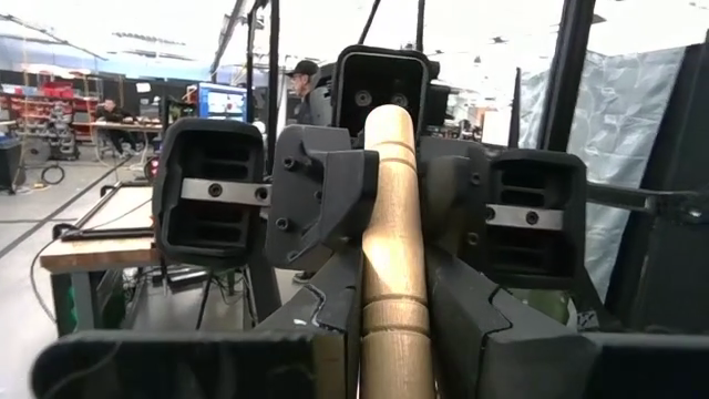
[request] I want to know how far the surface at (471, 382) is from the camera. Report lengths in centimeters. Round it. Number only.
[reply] 7
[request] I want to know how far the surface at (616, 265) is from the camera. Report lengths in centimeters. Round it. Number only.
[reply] 151
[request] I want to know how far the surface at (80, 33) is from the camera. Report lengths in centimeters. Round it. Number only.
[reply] 454
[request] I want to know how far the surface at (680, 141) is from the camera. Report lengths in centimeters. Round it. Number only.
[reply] 126
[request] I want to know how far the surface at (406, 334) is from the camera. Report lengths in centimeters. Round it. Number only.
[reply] 8
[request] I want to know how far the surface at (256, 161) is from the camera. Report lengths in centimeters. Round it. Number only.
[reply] 17
